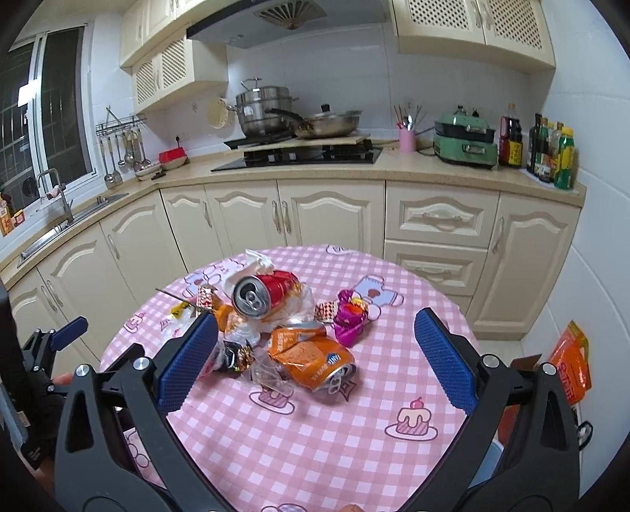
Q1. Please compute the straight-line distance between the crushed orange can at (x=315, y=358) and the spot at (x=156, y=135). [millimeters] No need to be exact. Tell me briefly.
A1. They're about 2124 millimeters apart.

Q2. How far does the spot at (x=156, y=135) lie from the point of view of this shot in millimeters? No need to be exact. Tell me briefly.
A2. 1545 millimeters, roughly.

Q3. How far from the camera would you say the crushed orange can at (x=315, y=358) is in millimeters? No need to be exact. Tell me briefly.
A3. Maybe 216 millimeters.

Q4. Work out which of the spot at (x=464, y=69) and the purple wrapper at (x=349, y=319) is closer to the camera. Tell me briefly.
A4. The purple wrapper at (x=349, y=319) is closer to the camera.

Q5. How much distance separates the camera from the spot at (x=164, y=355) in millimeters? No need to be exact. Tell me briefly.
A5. I'd estimate 71 millimeters.

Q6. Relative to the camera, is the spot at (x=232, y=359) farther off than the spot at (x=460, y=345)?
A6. yes

